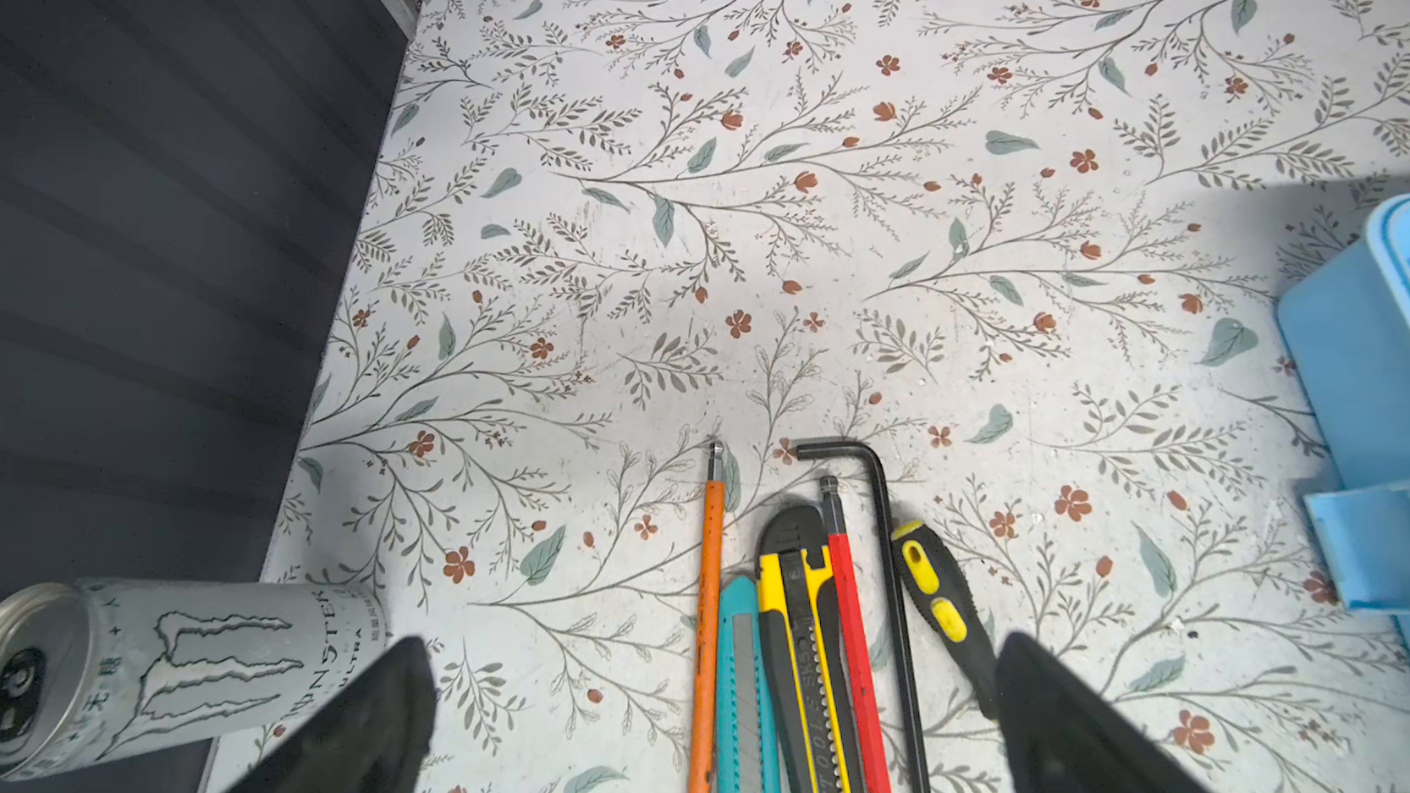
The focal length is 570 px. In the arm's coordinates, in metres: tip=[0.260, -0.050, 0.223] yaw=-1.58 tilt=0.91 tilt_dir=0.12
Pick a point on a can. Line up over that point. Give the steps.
Can: pixel (103, 669)
Going straight down, the gripper lands at: (771, 642)
Offset right in the picture ≈ -0.211 m
Offset up in the picture ≈ -0.003 m
Picture right, in the arm's axes = (cos(yaw), sin(yaw)) = (cos(-1.58), sin(-1.58)) = (-0.009, -1.000)
Picture up, in the arm's axes = (-sin(yaw), cos(yaw)) = (1.000, -0.009)
Move = offset right × picture right + offset up × picture up = -0.211 × (-0.009, -1.000) + (-0.003) × (1.000, -0.009) = (-0.001, 0.211) m
New position = tip + move = (0.260, -0.050) + (-0.001, 0.211) = (0.259, 0.161) m
Length of the move = √((-0.001)² + 0.211²) = 0.211 m
Already lined up (within 0.02 m)? 0.211 ≥ 0.02, so no
